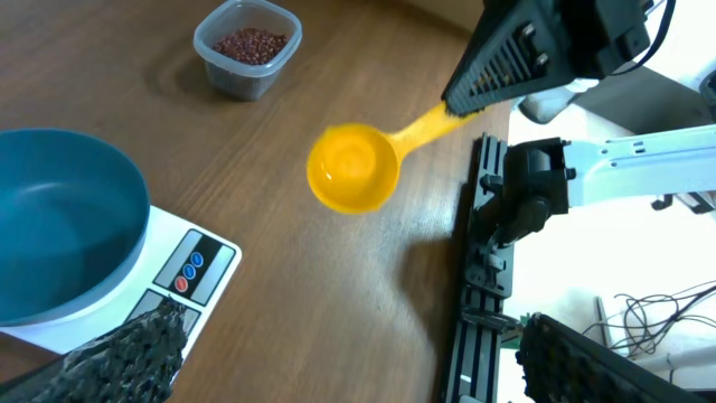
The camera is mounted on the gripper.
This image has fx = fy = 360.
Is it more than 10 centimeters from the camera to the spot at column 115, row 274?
Yes
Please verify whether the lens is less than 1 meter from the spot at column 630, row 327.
No
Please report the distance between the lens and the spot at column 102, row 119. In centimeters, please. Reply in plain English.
In this image, the depth of the spot at column 102, row 119 is roughly 45.3 centimeters.
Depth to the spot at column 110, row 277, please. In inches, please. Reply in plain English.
The depth of the spot at column 110, row 277 is 10.7 inches.
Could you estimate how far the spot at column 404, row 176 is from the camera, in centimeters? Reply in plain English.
The estimated depth of the spot at column 404, row 176 from the camera is 55.2 centimeters.
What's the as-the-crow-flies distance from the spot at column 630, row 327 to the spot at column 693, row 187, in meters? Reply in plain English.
The estimated distance from the spot at column 693, row 187 to the spot at column 630, row 327 is 1.332 meters.
